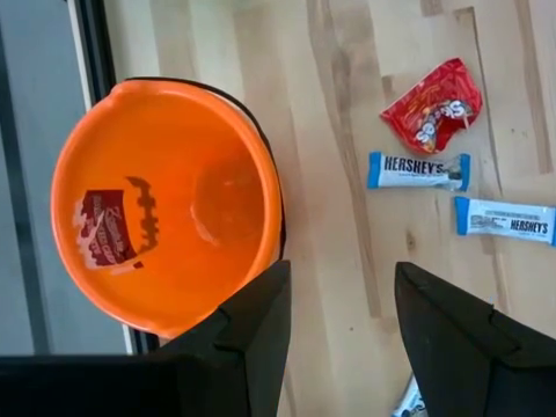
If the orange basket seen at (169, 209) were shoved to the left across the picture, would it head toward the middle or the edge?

the edge

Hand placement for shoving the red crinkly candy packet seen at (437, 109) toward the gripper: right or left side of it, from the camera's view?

right

